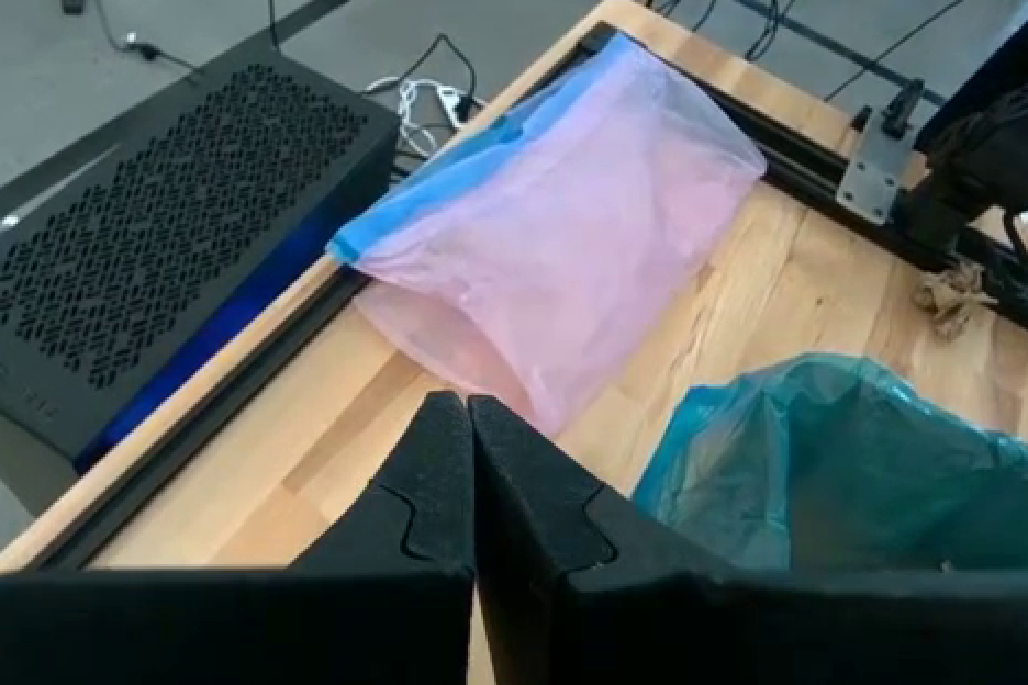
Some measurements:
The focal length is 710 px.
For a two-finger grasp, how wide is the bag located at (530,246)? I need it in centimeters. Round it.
22 cm

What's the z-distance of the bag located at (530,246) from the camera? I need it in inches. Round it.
21 in

